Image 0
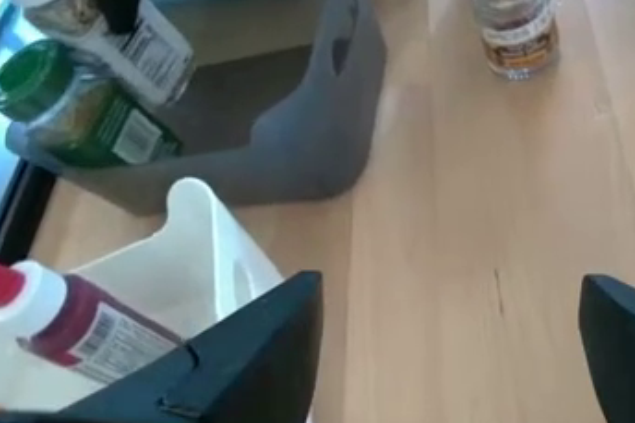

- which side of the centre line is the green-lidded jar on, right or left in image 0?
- left
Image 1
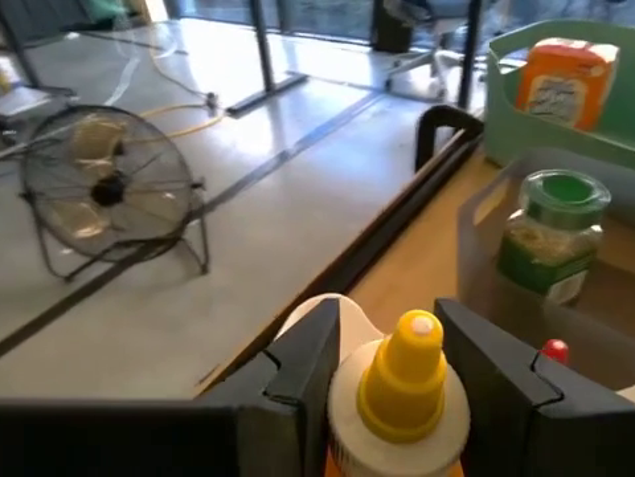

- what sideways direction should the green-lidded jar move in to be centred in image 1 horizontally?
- left
